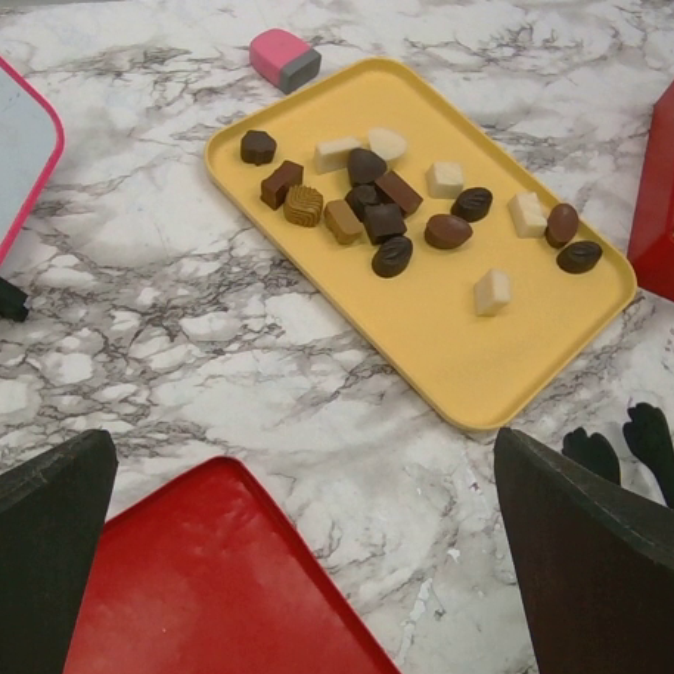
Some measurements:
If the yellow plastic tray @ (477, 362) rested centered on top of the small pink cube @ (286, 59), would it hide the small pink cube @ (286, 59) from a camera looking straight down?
yes
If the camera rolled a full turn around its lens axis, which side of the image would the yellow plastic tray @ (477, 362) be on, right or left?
right
